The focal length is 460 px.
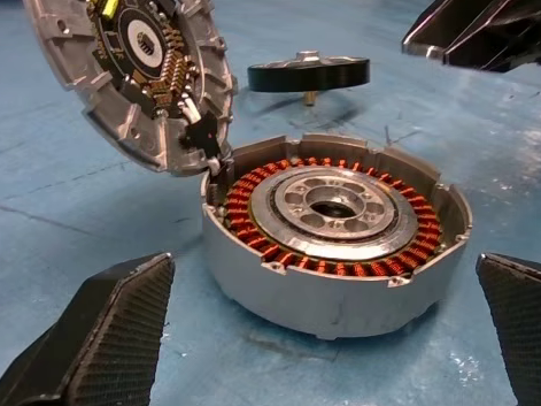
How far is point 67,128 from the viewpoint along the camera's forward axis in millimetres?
254

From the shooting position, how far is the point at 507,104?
36.2 cm

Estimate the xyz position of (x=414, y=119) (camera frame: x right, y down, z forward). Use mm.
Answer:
(101, -58, 316)

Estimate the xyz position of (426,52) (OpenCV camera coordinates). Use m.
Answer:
(0.061, -0.059, 0.177)

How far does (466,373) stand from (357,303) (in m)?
0.047

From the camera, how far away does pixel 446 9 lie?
0.590ft

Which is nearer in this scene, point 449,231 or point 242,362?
point 242,362

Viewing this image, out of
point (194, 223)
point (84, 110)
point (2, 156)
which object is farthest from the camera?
point (2, 156)

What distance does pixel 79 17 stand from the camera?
0.416ft

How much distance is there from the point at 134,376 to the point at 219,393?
0.163 feet

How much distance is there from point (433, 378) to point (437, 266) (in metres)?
0.036

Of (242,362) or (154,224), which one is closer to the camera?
(242,362)

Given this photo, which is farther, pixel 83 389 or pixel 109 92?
pixel 109 92

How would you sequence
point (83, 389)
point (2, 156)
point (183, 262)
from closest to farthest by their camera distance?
point (83, 389)
point (183, 262)
point (2, 156)

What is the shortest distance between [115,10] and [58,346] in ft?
0.379

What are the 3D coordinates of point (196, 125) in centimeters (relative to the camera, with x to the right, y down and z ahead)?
(-2.5, -2.7, 16.1)

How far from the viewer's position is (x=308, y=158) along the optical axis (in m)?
0.195

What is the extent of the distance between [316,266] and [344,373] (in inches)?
1.32

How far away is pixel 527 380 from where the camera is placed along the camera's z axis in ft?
0.256

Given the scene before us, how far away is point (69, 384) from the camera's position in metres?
0.060

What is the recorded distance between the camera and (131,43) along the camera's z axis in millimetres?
149

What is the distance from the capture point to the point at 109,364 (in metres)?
0.070

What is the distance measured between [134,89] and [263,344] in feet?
0.292
